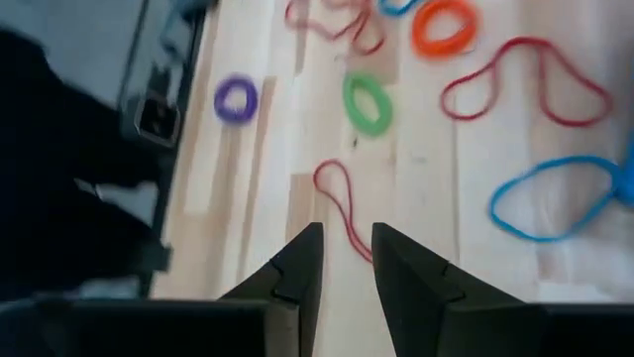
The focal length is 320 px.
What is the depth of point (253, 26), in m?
0.347
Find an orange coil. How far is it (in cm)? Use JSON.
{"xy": [437, 49], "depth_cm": 25.2}
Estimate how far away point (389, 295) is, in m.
0.085
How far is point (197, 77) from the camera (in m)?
0.362
